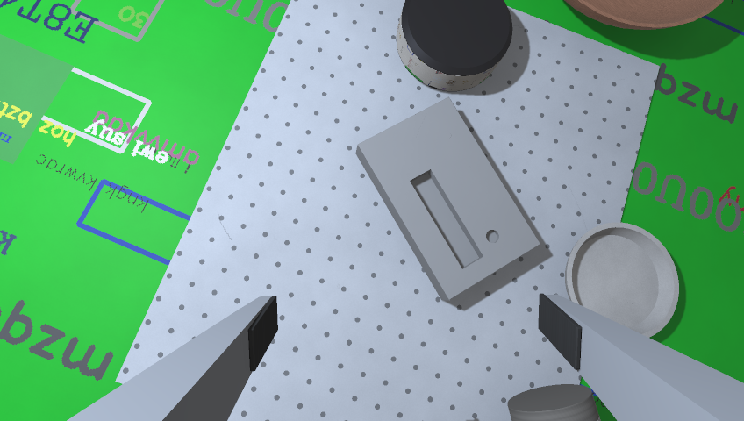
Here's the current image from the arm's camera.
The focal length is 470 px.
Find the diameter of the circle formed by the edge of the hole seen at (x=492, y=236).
Approximately 10 millimeters.

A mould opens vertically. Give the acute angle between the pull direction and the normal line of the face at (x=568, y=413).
Approximately 3 deg.

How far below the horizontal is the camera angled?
Approximately 78 deg.

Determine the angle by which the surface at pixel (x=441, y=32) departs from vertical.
Approximately 90 deg.

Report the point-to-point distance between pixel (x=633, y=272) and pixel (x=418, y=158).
Approximately 186 millimeters.

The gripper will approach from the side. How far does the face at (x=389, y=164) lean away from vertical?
Approximately 90 deg.

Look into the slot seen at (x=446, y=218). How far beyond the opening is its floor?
Approximately 10 millimeters.

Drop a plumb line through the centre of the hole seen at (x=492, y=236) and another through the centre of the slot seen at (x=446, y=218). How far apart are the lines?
Approximately 35 millimeters.

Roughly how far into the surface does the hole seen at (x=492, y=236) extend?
Approximately 5 millimeters.

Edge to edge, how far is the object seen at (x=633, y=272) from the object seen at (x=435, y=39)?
Approximately 140 millimeters.

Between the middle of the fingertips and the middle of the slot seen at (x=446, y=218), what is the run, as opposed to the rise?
Approximately 81 millimeters.

